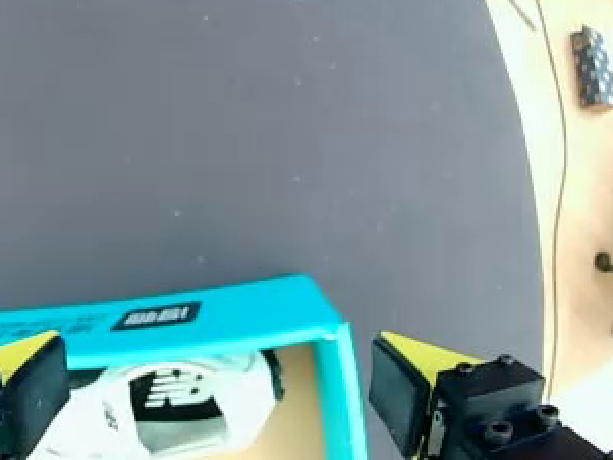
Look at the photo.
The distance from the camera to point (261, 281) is 0.34 meters.
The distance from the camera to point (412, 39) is 0.35 meters.
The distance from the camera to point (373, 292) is 0.36 meters.
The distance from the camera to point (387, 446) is 0.38 meters.
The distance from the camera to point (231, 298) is 0.30 meters.
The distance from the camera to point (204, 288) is 0.34 meters.
